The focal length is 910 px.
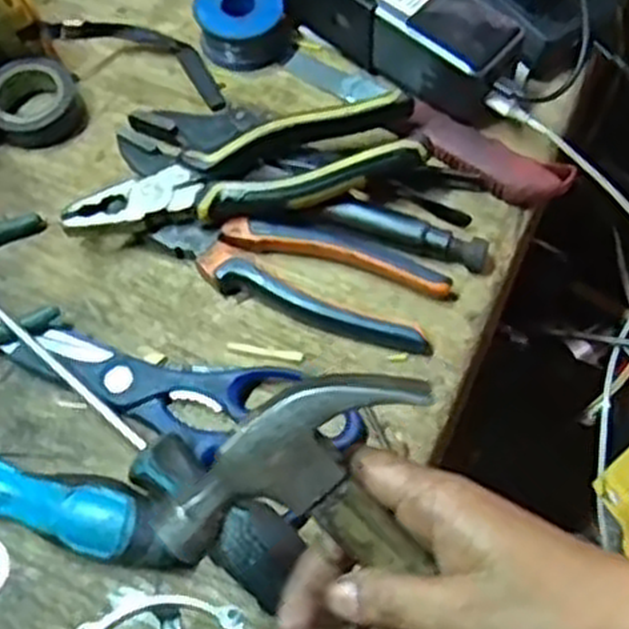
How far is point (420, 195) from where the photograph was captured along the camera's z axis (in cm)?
51.6

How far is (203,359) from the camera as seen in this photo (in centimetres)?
49.2

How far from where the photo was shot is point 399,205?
0.53 m

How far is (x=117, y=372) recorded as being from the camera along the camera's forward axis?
18.74 inches

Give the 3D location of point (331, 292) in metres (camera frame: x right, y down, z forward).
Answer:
(0.010, -0.012, 0.502)

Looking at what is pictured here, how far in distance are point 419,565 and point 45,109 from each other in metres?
0.36

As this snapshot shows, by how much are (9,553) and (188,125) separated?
9.91 inches

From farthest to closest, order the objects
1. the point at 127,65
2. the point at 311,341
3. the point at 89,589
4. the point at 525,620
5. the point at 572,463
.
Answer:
the point at 572,463
the point at 127,65
the point at 311,341
the point at 89,589
the point at 525,620

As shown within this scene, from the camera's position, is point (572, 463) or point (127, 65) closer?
point (127, 65)

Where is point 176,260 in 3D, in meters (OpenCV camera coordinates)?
(-0.075, -0.031, 0.518)

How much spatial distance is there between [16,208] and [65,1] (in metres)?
0.16

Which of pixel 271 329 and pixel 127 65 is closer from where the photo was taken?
pixel 271 329

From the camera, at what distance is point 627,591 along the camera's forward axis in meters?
0.33

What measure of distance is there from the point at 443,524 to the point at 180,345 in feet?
0.68

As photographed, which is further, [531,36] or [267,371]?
[531,36]

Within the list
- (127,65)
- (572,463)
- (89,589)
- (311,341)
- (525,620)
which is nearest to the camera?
(525,620)

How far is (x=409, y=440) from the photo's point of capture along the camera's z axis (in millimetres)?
462

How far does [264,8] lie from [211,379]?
0.24 meters

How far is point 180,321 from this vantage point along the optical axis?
0.50 metres

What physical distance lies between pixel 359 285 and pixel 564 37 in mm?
199

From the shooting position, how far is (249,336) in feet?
1.63

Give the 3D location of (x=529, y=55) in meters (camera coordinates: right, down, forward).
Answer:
(0.134, -0.161, 0.547)

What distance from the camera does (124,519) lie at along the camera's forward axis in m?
0.42
